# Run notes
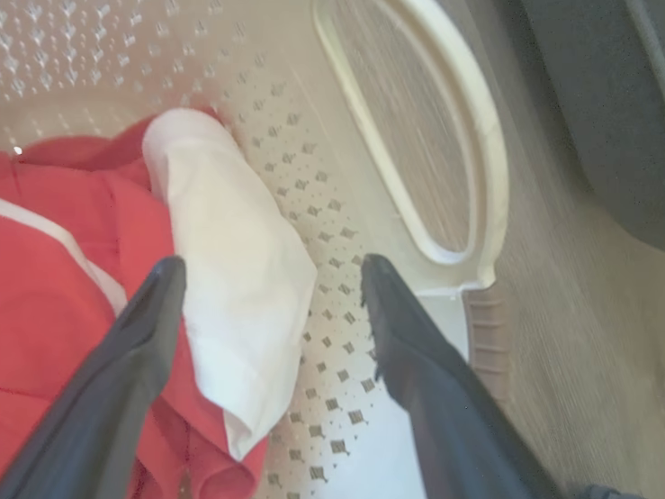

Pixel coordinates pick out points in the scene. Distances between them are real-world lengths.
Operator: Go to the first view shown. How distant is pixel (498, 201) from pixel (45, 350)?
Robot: 17.3cm
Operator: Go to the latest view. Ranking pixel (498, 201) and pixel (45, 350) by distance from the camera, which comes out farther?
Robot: Pixel (45, 350)
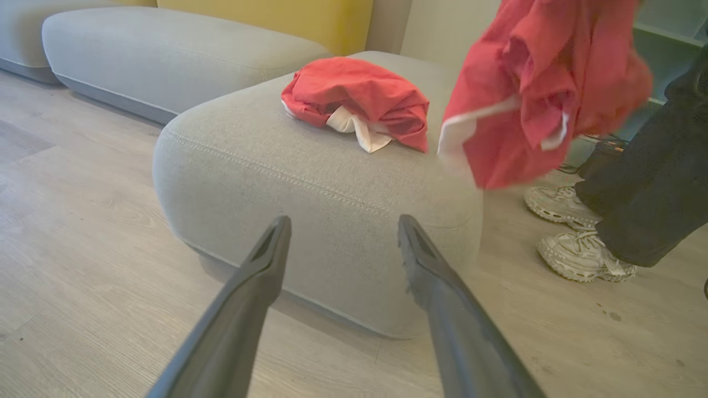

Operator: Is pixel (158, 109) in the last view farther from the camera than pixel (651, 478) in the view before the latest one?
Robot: Yes
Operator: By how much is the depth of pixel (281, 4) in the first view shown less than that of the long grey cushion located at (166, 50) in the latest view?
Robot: 73.6cm
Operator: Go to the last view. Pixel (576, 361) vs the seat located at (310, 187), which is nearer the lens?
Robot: The seat located at (310, 187)
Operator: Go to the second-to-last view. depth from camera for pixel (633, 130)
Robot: 32.6cm
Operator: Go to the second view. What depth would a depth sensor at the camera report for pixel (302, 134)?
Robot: 43.4cm
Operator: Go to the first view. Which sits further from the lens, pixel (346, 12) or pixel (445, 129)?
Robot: Pixel (445, 129)
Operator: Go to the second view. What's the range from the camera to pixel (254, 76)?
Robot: 80.3cm
